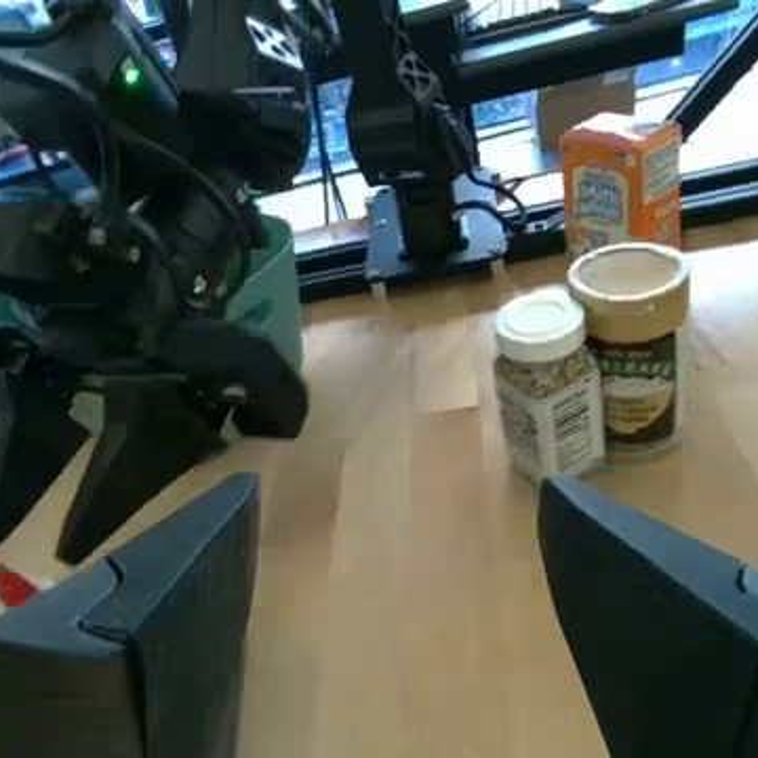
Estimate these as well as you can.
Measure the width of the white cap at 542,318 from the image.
43 millimetres
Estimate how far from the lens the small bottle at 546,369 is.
342 millimetres
